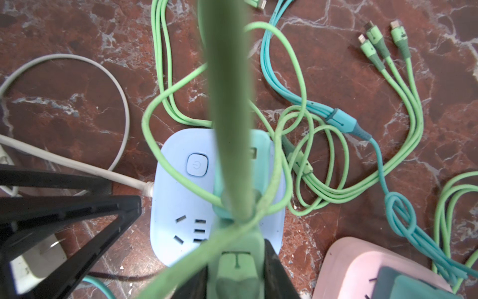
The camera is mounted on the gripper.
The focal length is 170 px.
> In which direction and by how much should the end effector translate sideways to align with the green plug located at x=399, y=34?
right 16.9 cm
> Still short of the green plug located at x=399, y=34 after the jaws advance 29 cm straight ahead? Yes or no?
no
